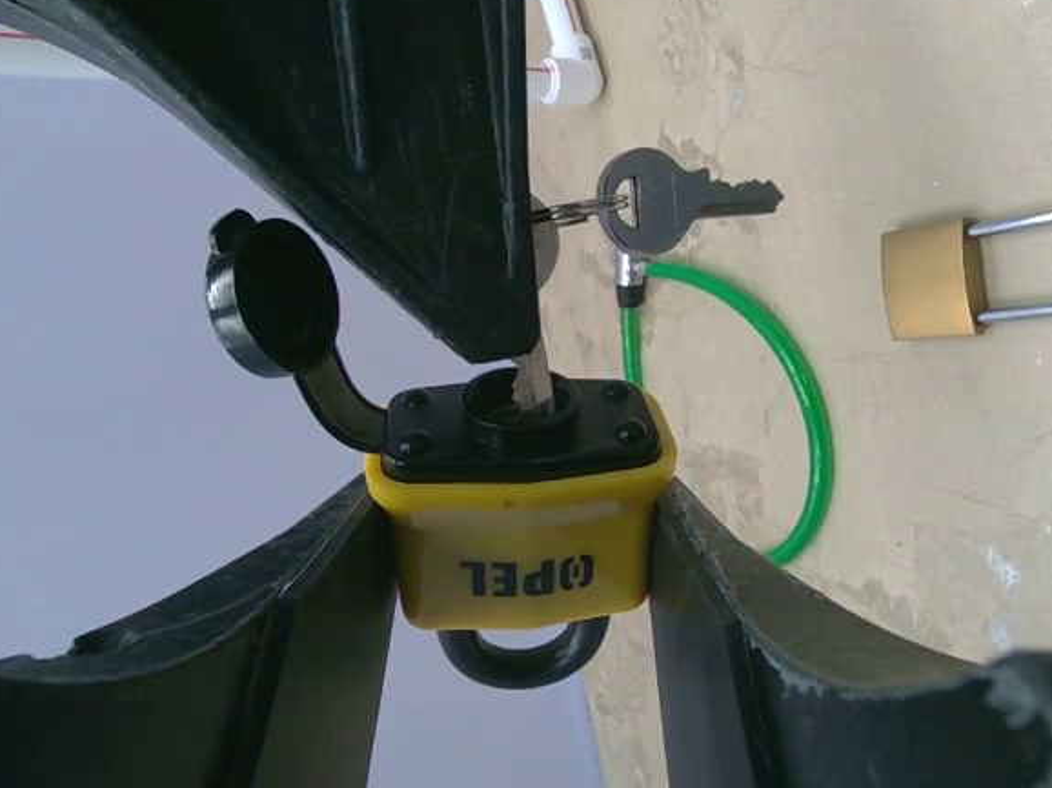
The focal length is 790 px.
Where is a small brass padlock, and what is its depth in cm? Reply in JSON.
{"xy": [932, 255], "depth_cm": 37.9}
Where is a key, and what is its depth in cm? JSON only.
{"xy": [676, 195], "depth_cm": 14.0}
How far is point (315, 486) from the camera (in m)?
0.697
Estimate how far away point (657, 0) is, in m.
0.543
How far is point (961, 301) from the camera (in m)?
0.369
